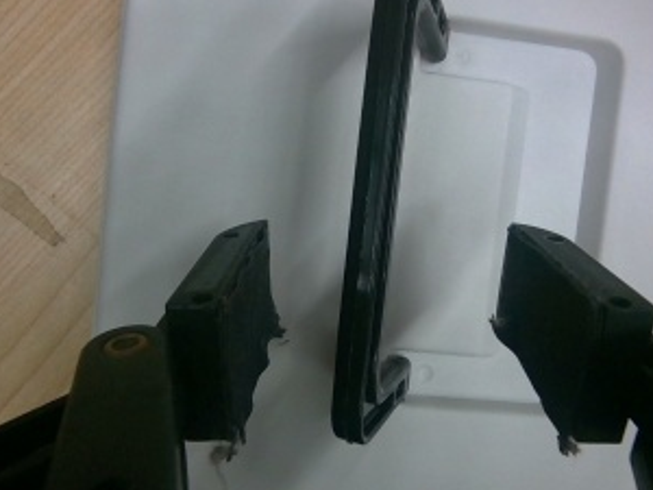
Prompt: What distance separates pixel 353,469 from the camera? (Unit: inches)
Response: 5.7 in

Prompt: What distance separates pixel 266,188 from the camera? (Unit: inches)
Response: 5.7 in

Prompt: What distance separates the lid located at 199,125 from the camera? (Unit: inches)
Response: 5.7 in

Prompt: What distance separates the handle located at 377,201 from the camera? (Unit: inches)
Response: 3.7 in

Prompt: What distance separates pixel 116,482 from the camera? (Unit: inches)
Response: 2.0 in

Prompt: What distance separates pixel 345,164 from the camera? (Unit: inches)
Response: 5.7 in

